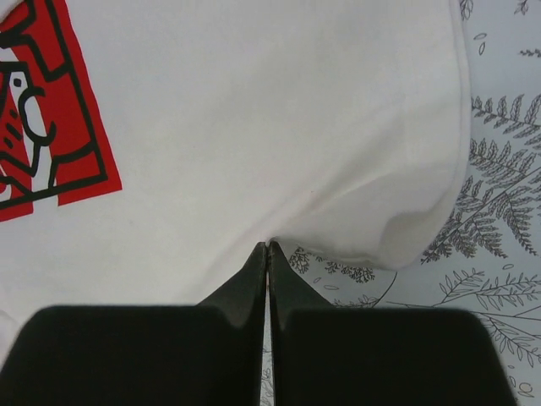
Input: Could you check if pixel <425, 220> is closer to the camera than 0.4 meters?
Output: Yes
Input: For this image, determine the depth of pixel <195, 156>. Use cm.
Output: 21.4
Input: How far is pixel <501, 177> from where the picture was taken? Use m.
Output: 0.162
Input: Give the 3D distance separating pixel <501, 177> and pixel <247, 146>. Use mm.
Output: 136
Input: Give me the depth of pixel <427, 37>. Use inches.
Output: 6.2
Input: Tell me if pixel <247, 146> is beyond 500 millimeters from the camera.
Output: No
